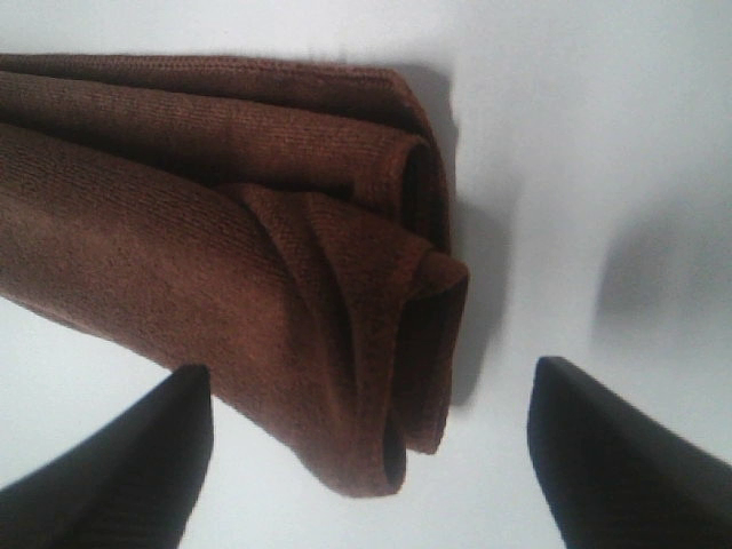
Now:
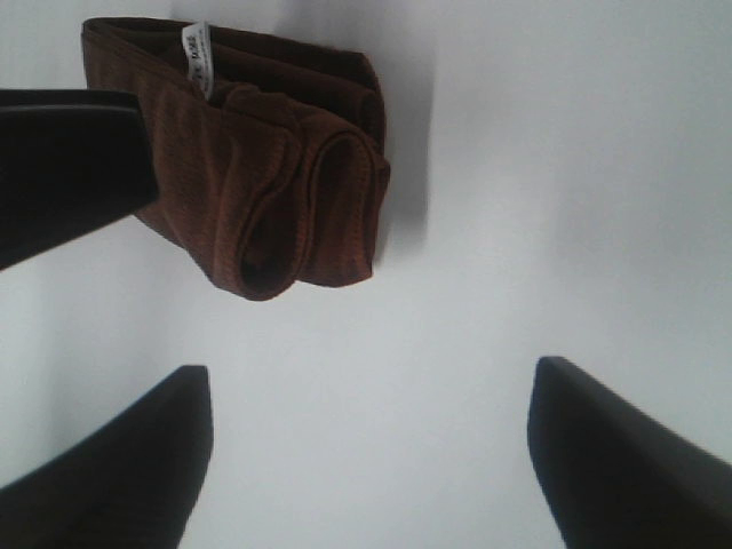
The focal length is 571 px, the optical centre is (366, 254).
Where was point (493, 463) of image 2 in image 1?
out of view
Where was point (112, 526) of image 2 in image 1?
on the gripper
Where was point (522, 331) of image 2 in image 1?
hidden
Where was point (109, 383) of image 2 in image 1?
out of view
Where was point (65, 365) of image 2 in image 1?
out of view
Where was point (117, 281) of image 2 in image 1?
out of view
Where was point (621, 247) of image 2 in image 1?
[519, 298]
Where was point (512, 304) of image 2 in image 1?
hidden
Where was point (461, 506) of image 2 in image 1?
out of view
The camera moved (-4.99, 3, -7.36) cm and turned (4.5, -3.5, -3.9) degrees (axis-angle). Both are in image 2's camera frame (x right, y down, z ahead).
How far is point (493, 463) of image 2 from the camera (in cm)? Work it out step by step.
Match in image 1: out of view, so can't triangulate
Depth ≈ 26.6 cm
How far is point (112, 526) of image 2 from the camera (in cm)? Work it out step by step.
Match in image 1: it moves with the camera, so can't triangulate
Depth ≈ 7.7 cm
